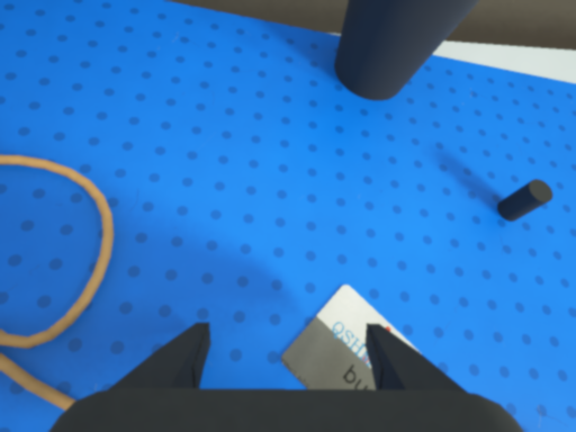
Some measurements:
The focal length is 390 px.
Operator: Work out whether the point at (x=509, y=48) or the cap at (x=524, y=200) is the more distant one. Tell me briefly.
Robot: Farther: the point at (x=509, y=48)
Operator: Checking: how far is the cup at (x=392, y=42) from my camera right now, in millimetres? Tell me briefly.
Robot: Roughly 221 mm.
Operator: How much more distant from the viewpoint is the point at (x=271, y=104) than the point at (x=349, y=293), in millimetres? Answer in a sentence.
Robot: That's about 45 mm.
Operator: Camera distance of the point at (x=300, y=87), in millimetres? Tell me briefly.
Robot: About 264 mm from the camera.
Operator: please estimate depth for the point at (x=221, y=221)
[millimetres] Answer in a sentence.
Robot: The point at (x=221, y=221) sits about 212 mm away.
